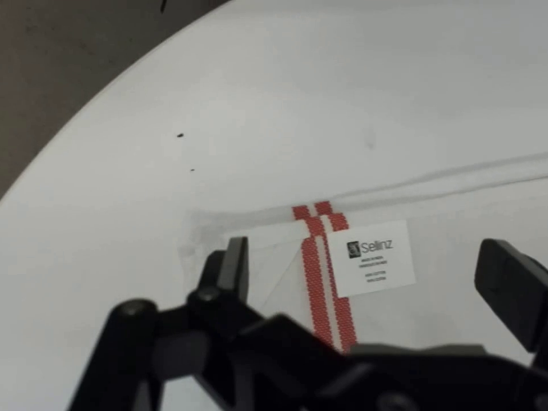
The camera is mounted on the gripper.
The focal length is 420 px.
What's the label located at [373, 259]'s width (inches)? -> Approximately 2.0 in.
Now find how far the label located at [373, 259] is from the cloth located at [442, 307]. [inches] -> Approximately 2.1 in.
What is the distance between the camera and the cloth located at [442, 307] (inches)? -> Approximately 10.5 in.
